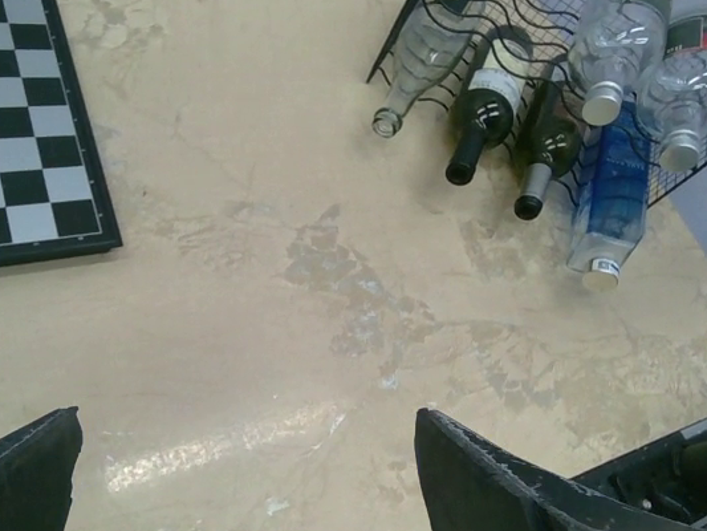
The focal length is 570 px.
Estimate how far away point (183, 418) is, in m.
0.466
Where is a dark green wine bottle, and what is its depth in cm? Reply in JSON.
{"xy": [548, 144], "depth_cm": 65.6}
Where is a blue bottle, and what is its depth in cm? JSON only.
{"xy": [610, 210], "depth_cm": 63.5}
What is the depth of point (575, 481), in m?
0.554
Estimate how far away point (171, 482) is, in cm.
44.3
